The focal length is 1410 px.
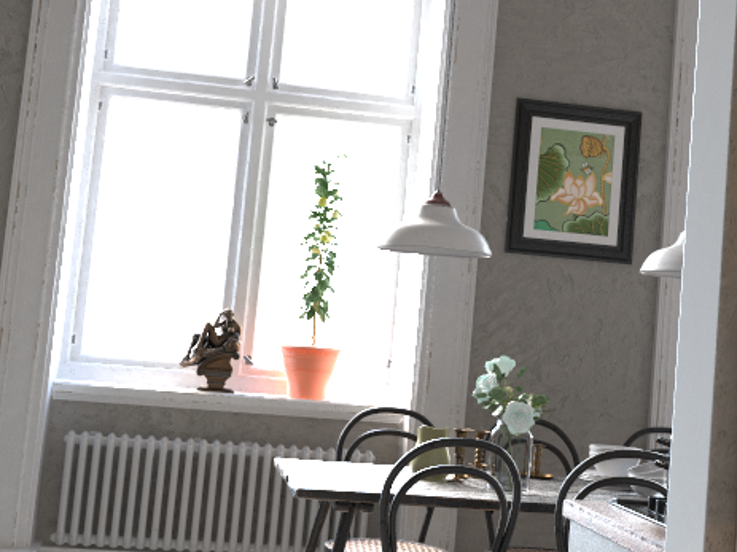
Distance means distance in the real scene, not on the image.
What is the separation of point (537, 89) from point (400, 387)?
1.32 m

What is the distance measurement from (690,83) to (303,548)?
239cm

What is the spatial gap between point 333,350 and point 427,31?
4.63 ft

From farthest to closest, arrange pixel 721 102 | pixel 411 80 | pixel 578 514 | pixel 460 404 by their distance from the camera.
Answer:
pixel 411 80 → pixel 460 404 → pixel 578 514 → pixel 721 102

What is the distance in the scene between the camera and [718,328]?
2113 millimetres

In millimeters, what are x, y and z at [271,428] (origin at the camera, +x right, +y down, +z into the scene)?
(-375, 594, 5608)

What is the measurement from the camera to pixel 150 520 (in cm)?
554

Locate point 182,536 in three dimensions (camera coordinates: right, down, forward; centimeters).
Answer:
(-70, 98, 545)

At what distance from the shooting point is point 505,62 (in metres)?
5.55

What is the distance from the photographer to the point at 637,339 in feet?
18.3

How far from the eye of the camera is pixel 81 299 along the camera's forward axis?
571 cm

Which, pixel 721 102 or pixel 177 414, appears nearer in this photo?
pixel 721 102

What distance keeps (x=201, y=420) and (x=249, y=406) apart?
195mm

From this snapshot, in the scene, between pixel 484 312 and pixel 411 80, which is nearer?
pixel 484 312

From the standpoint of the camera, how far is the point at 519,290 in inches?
218

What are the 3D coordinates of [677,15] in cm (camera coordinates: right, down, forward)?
(126, -106, 562)

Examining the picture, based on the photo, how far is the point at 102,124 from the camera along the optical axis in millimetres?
5741

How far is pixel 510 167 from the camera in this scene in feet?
18.2

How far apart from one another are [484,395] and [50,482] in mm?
1940

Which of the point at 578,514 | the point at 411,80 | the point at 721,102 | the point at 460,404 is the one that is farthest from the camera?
the point at 411,80

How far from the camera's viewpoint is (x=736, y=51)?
213 cm

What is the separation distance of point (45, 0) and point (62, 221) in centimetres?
83
